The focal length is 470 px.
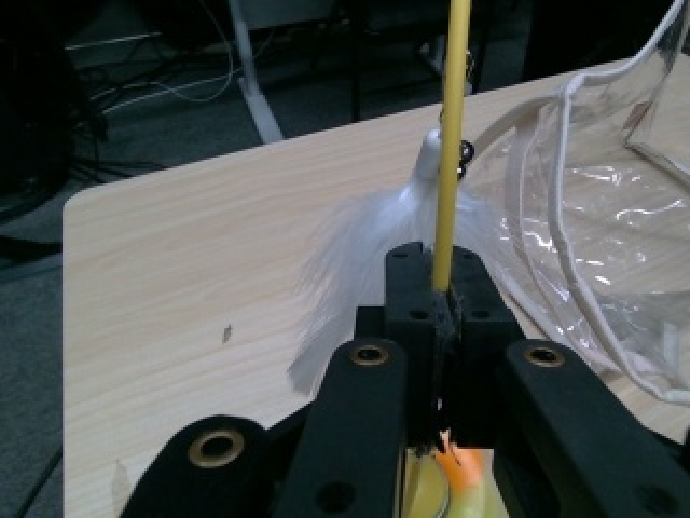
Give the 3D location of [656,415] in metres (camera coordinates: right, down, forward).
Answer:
(0.206, 0.104, 0.290)

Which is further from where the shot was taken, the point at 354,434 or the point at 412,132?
the point at 412,132

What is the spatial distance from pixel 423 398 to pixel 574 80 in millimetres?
221

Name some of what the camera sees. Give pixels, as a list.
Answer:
- feather [363, 253]

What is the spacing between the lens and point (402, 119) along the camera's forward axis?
1.751 ft

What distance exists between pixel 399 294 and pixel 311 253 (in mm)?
315

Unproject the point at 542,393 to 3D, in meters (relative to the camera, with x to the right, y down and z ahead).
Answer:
(0.027, 0.019, 0.062)

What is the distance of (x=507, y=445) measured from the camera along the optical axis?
7.5 cm

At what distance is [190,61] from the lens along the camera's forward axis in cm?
197.8

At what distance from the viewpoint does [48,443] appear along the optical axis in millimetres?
956

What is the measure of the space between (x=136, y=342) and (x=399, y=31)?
1156mm

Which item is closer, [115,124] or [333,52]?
[115,124]

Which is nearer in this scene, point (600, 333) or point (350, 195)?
point (600, 333)

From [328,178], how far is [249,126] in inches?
51.14

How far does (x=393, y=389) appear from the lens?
0.064 metres

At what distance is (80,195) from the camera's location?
470mm

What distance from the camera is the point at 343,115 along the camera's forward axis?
1.677 meters

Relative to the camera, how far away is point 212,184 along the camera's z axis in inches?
18.49
